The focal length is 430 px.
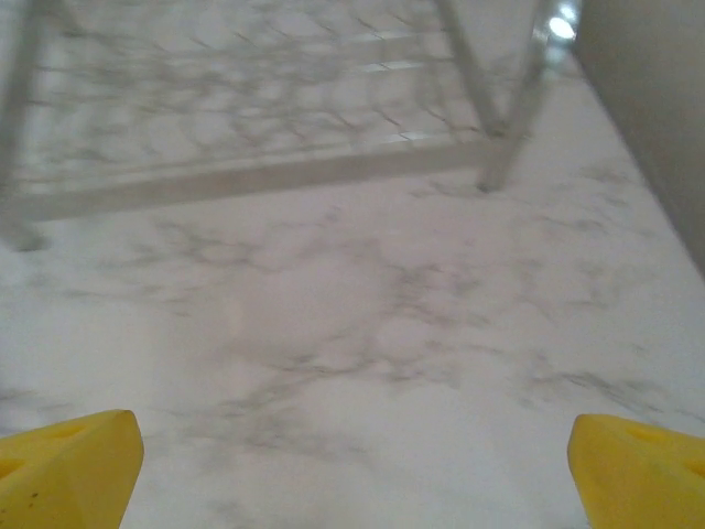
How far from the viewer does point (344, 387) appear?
0.294 metres

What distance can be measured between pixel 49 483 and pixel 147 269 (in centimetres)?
29.0

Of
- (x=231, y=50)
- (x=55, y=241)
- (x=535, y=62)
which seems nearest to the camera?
(x=535, y=62)

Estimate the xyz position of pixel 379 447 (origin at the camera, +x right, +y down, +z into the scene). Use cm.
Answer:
(1.7, 11.5, 27.7)

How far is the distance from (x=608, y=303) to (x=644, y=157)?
0.546 ft

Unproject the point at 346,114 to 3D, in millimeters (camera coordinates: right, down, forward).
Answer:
(-5, -143, 403)

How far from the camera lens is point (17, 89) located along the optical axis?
0.340 m

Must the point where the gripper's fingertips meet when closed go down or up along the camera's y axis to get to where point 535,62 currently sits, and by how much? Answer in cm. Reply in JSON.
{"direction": "up", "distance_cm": 15.9}

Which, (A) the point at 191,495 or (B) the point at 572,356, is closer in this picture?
(A) the point at 191,495

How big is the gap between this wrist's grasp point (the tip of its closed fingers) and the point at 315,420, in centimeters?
20.3

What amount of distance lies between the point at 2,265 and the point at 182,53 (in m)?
0.260

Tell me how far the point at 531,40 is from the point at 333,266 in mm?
196

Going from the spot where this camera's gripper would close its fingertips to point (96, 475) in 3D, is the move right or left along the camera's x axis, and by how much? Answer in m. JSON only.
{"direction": "left", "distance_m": 0.048}

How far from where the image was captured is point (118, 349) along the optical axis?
0.306m

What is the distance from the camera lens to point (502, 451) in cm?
27.5

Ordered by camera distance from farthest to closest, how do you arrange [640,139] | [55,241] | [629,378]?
1. [640,139]
2. [55,241]
3. [629,378]

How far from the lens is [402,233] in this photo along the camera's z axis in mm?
346

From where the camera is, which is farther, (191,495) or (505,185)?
(505,185)

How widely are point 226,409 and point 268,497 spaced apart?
0.061 metres

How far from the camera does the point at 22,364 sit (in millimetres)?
302

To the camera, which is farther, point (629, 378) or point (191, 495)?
point (629, 378)

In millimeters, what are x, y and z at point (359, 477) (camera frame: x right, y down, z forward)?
(5, 131, 269)

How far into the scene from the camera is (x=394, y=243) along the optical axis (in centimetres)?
34.2

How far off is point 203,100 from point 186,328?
0.228m

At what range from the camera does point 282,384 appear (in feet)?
0.968

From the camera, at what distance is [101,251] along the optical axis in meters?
0.341

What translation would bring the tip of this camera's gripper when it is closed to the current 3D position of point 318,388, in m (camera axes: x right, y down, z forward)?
(-0.023, 0.046, 0.201)
